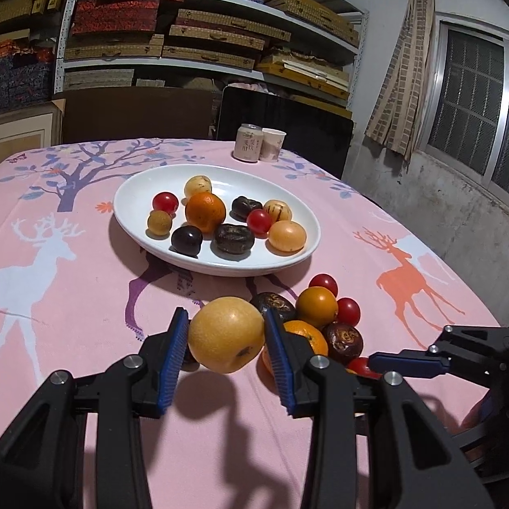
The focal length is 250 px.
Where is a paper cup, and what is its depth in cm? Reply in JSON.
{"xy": [273, 137], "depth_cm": 57.7}
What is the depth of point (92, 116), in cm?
103.6
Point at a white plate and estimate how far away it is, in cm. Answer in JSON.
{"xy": [132, 200], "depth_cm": 29.4}
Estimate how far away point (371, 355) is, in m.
0.136
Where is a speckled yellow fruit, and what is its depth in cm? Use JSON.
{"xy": [225, 333], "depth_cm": 11.1}
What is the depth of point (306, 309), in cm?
19.7
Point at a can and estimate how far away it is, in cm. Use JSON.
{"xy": [250, 134], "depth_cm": 54.7}
